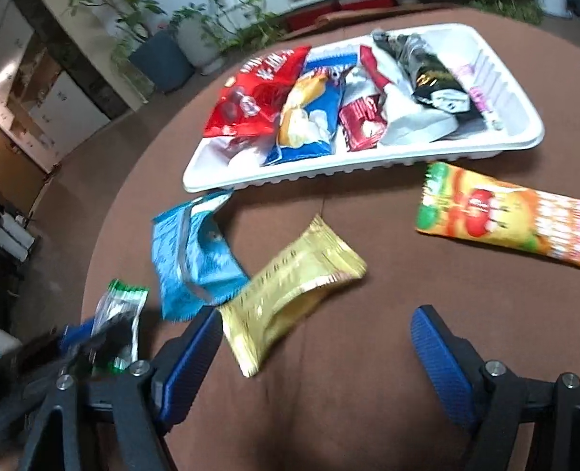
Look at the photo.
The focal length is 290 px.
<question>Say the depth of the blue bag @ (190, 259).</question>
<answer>approximately 18.9 cm</answer>
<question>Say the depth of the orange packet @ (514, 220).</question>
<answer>approximately 11.8 cm</answer>
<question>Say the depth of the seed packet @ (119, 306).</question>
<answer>approximately 18.8 cm</answer>
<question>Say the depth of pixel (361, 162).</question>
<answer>approximately 17.0 cm</answer>
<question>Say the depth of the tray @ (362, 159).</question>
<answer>approximately 16.9 cm</answer>
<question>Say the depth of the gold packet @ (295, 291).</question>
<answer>approximately 15.3 cm</answer>
